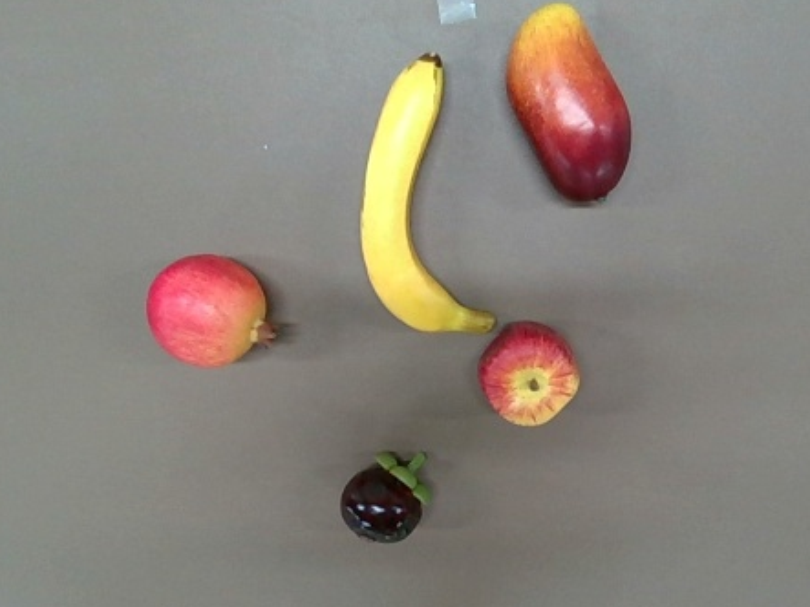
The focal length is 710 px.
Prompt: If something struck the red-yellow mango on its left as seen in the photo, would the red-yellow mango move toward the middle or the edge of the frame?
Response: The edge.

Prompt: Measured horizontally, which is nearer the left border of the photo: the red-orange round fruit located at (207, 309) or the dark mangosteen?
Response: The red-orange round fruit.

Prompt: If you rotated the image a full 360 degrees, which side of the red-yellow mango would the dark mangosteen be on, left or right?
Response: Left.

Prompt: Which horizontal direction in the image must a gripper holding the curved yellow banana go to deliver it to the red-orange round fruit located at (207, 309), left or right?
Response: Left.

